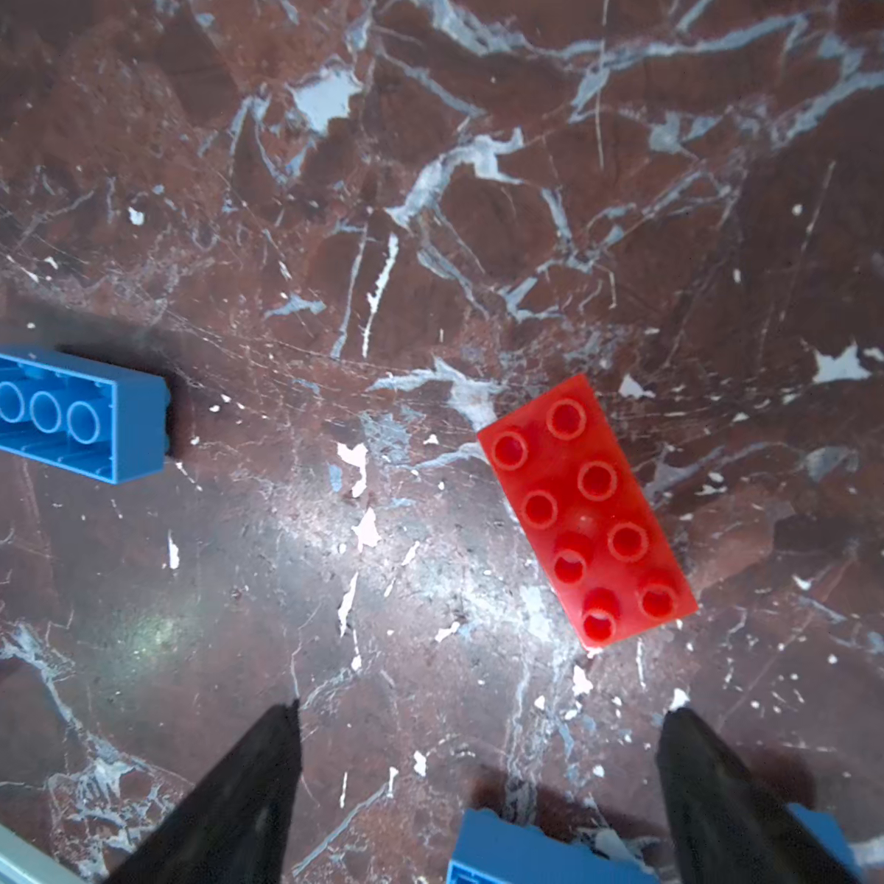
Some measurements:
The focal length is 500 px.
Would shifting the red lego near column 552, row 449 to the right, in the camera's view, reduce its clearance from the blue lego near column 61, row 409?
No.
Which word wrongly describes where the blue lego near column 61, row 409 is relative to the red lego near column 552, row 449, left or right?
Right.
